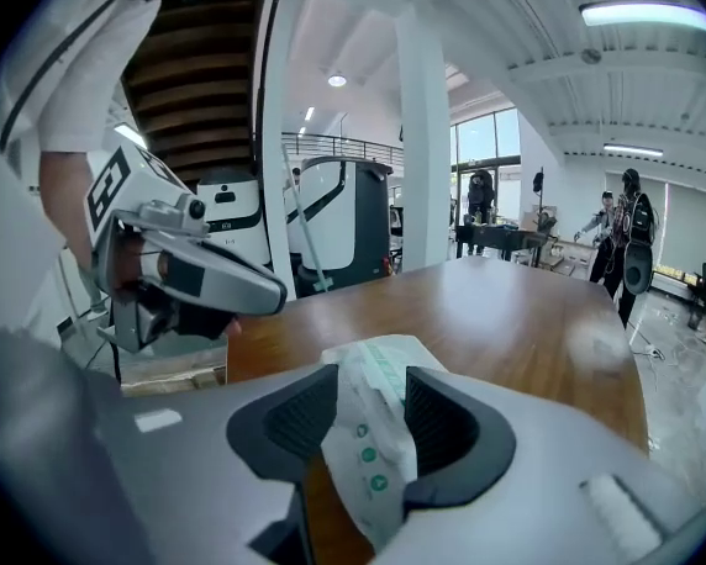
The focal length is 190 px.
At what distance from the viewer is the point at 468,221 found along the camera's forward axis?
1.317m

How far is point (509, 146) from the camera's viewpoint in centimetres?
374.2

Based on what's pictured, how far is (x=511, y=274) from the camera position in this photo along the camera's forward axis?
0.510 meters

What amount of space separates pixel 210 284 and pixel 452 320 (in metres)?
0.342

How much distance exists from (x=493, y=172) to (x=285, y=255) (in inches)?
273.11

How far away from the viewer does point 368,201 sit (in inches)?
51.00

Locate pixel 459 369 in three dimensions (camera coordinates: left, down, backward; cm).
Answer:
(-13.0, 10.9, -19.8)

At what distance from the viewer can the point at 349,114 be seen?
5.065m

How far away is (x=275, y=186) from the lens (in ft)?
2.781

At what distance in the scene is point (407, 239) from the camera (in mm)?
1193

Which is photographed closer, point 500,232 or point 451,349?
point 451,349

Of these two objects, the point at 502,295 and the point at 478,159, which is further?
the point at 478,159

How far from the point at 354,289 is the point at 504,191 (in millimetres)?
6755

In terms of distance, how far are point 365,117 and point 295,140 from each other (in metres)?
2.579

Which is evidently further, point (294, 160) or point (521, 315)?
point (294, 160)

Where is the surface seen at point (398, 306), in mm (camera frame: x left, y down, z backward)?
(-92, 50, -374)

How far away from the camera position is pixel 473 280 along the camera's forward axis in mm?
485
